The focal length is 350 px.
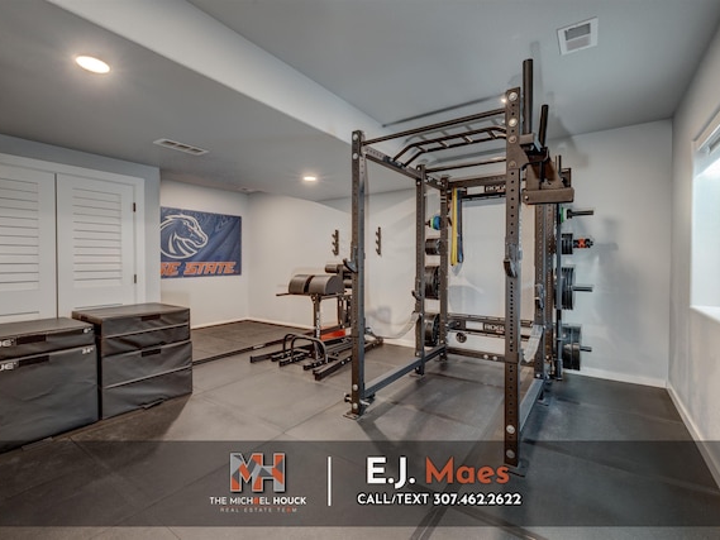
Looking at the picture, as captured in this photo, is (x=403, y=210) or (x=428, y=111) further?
(x=403, y=210)

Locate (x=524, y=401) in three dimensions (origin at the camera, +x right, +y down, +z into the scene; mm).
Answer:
(1350, 1076, 2803)

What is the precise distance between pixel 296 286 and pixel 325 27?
326 cm

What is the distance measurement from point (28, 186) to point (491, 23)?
13.5ft

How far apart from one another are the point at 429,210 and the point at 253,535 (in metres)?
4.21

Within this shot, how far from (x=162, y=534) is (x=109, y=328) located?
1811mm

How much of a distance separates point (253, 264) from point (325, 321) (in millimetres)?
2208

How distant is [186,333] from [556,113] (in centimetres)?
423

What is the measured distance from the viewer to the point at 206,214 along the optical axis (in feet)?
22.1

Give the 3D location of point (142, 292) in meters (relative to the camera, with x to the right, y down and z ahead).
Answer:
(-2.58, 0.27, 4.15)

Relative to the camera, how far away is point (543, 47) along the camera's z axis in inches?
93.1

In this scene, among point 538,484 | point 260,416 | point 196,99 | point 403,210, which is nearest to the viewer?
point 538,484

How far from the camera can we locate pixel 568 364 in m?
3.46

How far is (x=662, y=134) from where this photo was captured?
3484mm

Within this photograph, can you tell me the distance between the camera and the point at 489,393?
3.37 meters

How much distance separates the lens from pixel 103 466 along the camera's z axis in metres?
2.25

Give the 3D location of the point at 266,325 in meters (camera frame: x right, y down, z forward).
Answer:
(-1.84, 1.10, 6.87)

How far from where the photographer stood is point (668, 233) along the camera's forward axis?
11.3 ft

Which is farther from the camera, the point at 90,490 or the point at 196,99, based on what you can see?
the point at 196,99

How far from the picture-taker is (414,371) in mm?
3972

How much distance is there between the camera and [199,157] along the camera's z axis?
3877 mm

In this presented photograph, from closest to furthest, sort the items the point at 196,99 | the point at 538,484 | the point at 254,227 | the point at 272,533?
the point at 272,533 < the point at 538,484 < the point at 196,99 < the point at 254,227

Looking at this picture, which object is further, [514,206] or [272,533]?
[514,206]
